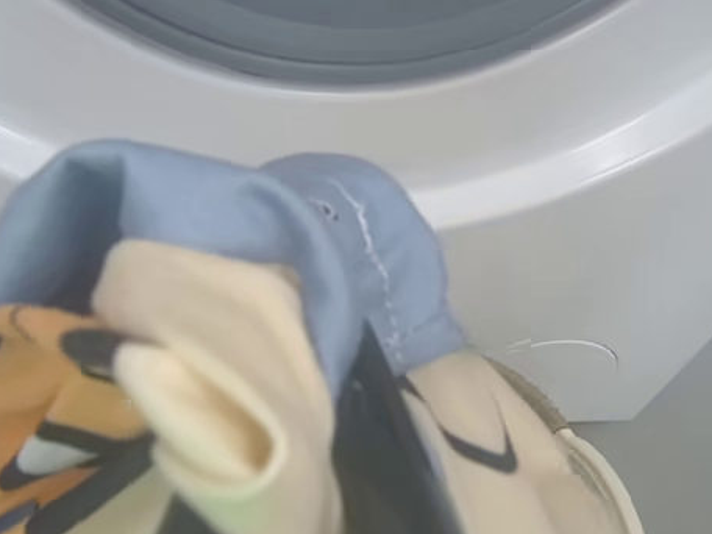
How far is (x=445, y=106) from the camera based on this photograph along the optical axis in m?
0.341

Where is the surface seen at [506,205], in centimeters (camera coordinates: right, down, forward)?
(7.2, -3.0, 37.6)

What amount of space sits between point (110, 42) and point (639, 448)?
479mm

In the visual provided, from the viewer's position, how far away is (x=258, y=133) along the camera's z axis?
1.096 feet

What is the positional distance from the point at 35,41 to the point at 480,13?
173 mm

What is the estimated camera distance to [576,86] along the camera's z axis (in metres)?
0.343

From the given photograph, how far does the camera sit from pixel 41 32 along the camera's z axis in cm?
27.6

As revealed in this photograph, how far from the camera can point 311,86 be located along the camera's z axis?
321 mm

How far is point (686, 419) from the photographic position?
61.2 cm

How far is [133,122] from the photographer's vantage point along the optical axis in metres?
0.316

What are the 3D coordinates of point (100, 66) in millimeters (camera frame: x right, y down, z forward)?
(-100, -78, 293)

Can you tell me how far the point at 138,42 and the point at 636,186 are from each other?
24.2 centimetres

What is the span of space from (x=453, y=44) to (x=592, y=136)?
0.294ft

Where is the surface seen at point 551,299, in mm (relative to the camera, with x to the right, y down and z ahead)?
(112, 18, 451)

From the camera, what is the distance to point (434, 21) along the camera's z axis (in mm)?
304

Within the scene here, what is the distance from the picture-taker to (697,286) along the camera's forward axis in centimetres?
46.5

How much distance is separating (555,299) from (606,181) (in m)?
0.099
